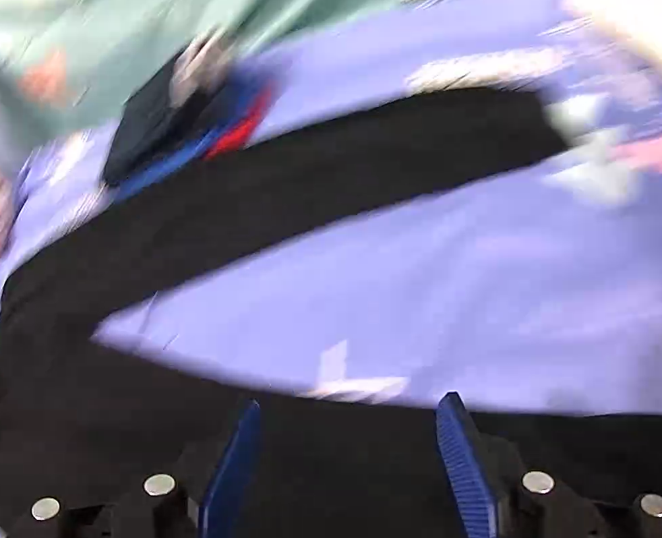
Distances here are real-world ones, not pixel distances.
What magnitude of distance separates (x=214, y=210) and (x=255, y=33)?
0.392 metres

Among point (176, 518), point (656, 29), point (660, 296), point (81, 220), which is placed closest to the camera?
point (176, 518)

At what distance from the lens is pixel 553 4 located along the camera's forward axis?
429mm

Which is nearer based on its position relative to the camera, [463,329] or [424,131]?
[463,329]

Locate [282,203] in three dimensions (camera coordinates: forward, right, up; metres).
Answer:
(0.383, -0.045, 0.062)

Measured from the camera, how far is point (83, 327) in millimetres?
388

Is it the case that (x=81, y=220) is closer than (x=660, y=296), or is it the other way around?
(x=660, y=296)

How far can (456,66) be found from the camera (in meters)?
0.432

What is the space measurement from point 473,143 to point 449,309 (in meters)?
0.177

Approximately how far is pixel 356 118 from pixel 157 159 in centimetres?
26.1

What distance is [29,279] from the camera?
1.627 ft

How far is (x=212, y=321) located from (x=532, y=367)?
0.244m

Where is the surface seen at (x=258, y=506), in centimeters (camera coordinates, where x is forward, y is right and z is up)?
(21.1, -4.4, -13.8)

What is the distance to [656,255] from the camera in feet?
0.711

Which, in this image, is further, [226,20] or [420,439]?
[226,20]

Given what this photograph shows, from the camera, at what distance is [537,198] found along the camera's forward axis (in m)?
0.291

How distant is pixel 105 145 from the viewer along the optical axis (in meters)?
0.683

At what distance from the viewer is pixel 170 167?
0.497m

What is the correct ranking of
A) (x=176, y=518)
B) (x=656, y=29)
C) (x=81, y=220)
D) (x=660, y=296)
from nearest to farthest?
(x=176, y=518)
(x=660, y=296)
(x=656, y=29)
(x=81, y=220)

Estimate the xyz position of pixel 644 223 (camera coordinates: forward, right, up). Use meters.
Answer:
(0.238, 0.227, 0.038)

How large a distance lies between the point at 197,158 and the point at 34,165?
1.940 feet

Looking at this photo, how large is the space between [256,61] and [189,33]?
156mm

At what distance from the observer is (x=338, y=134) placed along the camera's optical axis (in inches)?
16.15
